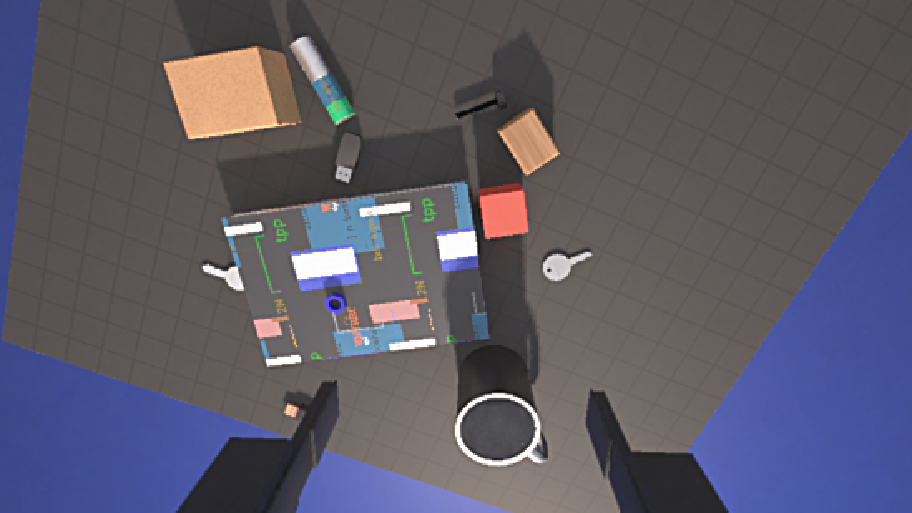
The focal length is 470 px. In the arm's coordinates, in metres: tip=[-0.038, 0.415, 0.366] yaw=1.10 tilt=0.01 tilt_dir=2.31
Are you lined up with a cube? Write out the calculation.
Cube: pixel (504, 210)
Going straight down, the gripper lands at: (468, 203)
Gap right in the picture ~ 0.028 m
Gap up in the picture ~ -0.002 m
Picture right, in the arm's axes = (cos(yaw), sin(yaw)) = (cos(1.10), sin(1.10)) = (0.454, 0.891)
Picture up, in the arm's axes = (-sin(yaw), cos(yaw)) = (-0.891, 0.454)
Move = gap right * picture right + gap up * picture up = 0.028 * (0.454, 0.891) + (-0.002) * (-0.891, 0.454) = (0.014, 0.024) m
New position = tip + move = (-0.038, 0.415) + (0.014, 0.024) = (-0.024, 0.439) m
Length of the move = sqrt(0.014**2 + 0.024**2) = 0.028 m
Lined up (within 0.02 m)? 0.028 >= 0.02, so no
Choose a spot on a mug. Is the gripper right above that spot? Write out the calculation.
Mug: pixel (497, 419)
Going straight down, the gripper lands at: (468, 203)
Gap right in the picture ~ 0.034 m
Gap up in the picture ~ -0.210 m
Picture right, in the arm's axes = (cos(yaw), sin(yaw)) = (cos(1.10), sin(1.10)) = (0.454, 0.891)
Picture up, in the arm's axes = (-sin(yaw), cos(yaw)) = (-0.891, 0.454)
Move = gap right * picture right + gap up * picture up = 0.034 * (0.454, 0.891) + (-0.210) * (-0.891, 0.454) = (0.203, -0.065) m
New position = tip + move = (-0.038, 0.415) + (0.203, -0.065) = (0.165, 0.350) m
Length of the move = sqrt(0.203**2 + (-0.065)**2) = 0.213 m
Lined up (within 0.02 m)? 0.213 >= 0.02, so no
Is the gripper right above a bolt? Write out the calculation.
Bolt: pixel (489, 103)
Going straight down, the gripper lands at: (468, 203)
Gap right in the picture ~ 0.014 m
Gap up in the picture ~ 0.079 m
Picture right, in the arm's axes = (cos(yaw), sin(yaw)) = (cos(1.10), sin(1.10)) = (0.454, 0.891)
Picture up, in the arm's axes = (-sin(yaw), cos(yaw)) = (-0.891, 0.454)
Move = gap right * picture right + gap up * picture up = 0.014 * (0.454, 0.891) + 0.079 * (-0.891, 0.454) = (-0.064, 0.048) m
New position = tip + move = (-0.038, 0.415) + (-0.064, 0.048) = (-0.102, 0.463) m
Length of the move = sqrt((-0.064)**2 + 0.048**2) = 0.080 m
Lined up (within 0.02 m)? 0.080 >= 0.02, so no
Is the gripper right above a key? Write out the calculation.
Key: pixel (560, 264)
Going straight down, the gripper lands at: (468, 203)
Gap right in the picture ~ 0.085 m
Gap up in the picture ~ -0.058 m
Picture right, in the arm's axes = (cos(yaw), sin(yaw)) = (cos(1.10), sin(1.10)) = (0.454, 0.891)
Picture up, in the arm's axes = (-sin(yaw), cos(yaw)) = (-0.891, 0.454)
Move = gap right * picture right + gap up * picture up = 0.085 * (0.454, 0.891) + (-0.058) * (-0.891, 0.454) = (0.090, 0.049) m
New position = tip + move = (-0.038, 0.415) + (0.090, 0.049) = (0.052, 0.464) m
Length of the move = sqrt(0.090**2 + 0.049**2) = 0.102 m
Lined up (within 0.02 m)? 0.102 >= 0.02, so no
